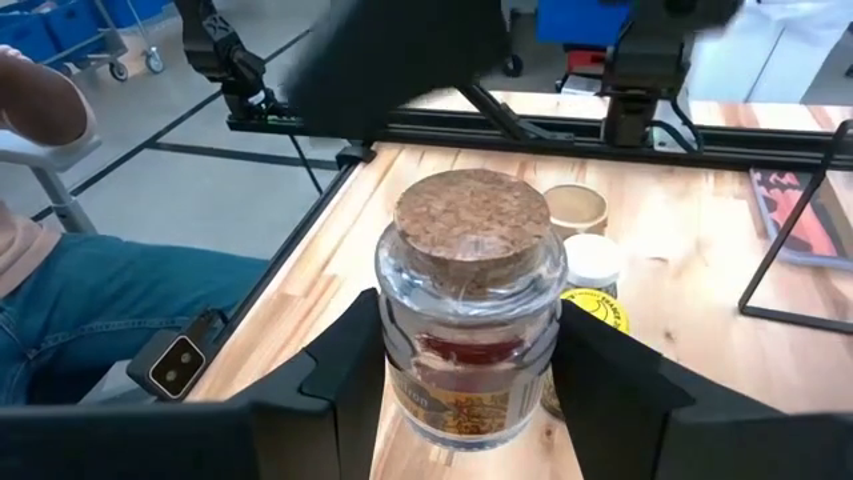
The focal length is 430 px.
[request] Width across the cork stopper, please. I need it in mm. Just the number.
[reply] 27
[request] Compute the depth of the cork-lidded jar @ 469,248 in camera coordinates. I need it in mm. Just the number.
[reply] 75
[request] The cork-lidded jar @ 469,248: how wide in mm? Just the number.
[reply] 35
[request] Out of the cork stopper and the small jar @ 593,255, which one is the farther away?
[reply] small jar
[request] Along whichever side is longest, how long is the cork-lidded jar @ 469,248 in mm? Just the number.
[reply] 65
